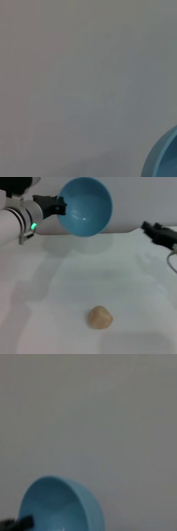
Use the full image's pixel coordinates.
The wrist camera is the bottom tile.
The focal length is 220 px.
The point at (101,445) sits 403 millimeters from the camera.
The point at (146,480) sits 403 millimeters from the camera.
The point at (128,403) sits 364 millimeters from the camera.
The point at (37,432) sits 420 millimeters from the camera.
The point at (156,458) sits 384 millimeters from the camera.
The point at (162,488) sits 400 millimeters from the camera.
